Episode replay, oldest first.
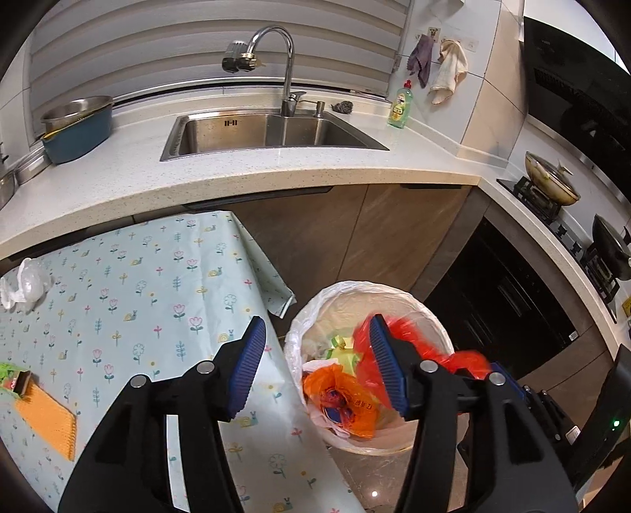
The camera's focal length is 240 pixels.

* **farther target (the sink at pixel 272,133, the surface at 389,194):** The sink at pixel 272,133.
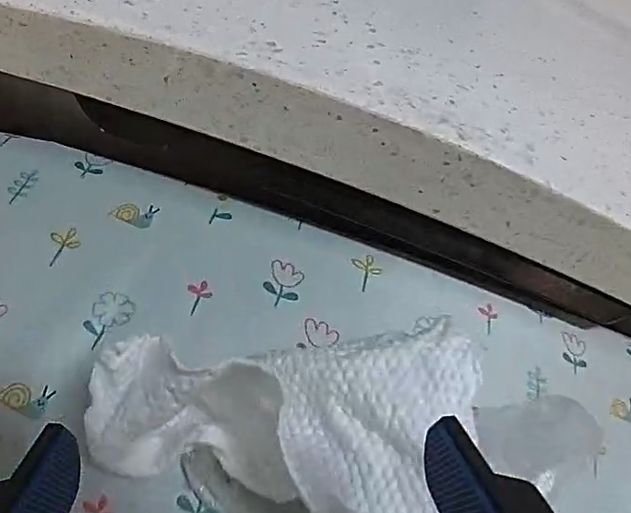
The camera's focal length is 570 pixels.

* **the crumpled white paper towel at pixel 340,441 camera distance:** 160 mm.
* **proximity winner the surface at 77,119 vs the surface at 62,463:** The surface at 62,463.
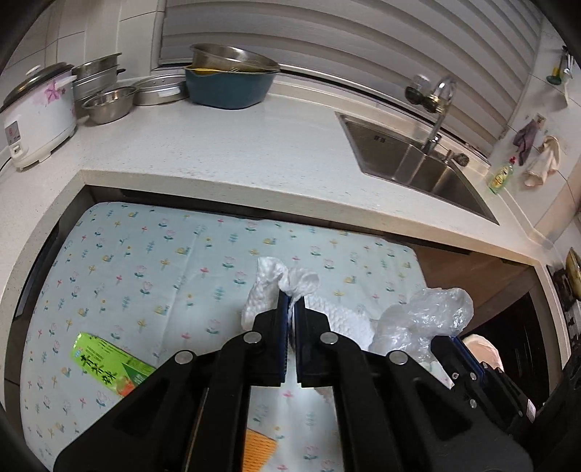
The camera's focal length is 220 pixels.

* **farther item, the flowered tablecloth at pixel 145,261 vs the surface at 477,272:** The surface at 477,272.
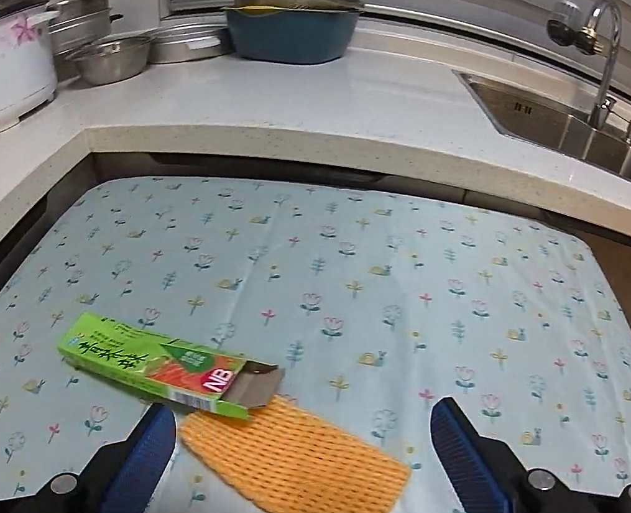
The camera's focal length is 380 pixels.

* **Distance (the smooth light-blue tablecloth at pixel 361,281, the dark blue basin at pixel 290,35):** 516 mm.
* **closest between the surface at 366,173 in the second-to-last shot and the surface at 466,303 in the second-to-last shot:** The surface at 466,303 in the second-to-last shot.
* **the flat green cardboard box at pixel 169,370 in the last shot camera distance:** 219 mm.
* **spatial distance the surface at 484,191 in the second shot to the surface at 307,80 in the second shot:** 84 mm.
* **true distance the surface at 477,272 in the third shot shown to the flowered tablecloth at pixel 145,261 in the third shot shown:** 882 mm.
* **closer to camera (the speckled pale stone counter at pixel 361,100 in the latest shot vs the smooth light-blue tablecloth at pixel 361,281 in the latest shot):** The smooth light-blue tablecloth.
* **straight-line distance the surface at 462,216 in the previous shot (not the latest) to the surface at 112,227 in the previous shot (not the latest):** 755 mm.
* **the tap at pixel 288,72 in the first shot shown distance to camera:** 635 mm.
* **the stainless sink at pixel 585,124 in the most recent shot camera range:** 743 mm.
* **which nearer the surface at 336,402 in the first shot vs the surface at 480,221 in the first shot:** The surface at 336,402 in the first shot.
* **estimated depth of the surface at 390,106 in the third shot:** 725 mm.
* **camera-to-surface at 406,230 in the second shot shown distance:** 259 mm.
